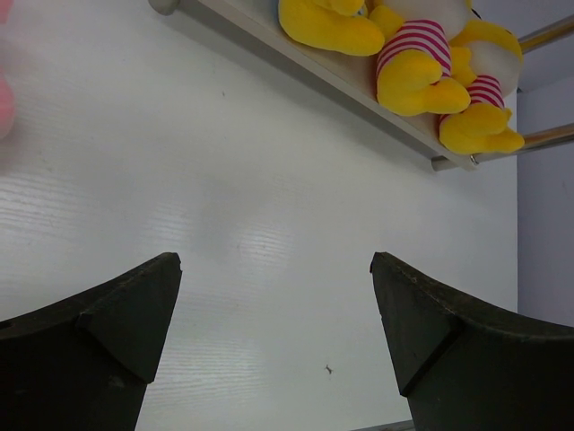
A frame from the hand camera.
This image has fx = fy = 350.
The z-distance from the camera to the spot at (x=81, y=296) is 9.5 centimetres.
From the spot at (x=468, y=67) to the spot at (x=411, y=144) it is 14.2 centimetres.
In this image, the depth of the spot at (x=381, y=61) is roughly 36.2 centimetres.
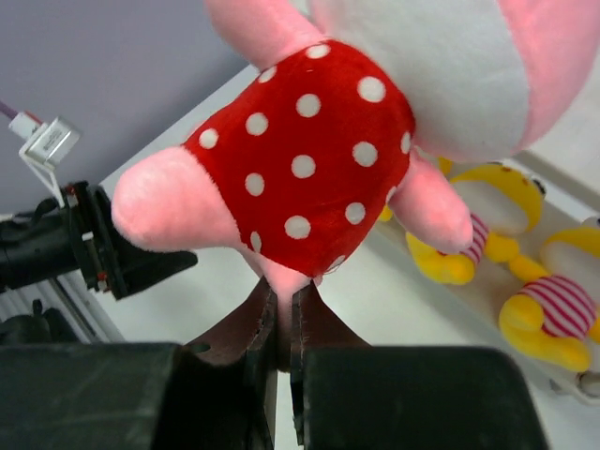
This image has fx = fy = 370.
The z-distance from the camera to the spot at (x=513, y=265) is 43.7 centimetres.
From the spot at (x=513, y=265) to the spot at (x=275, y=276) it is 41.3 centimetres.
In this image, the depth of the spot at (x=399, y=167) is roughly 12.1 centimetres.
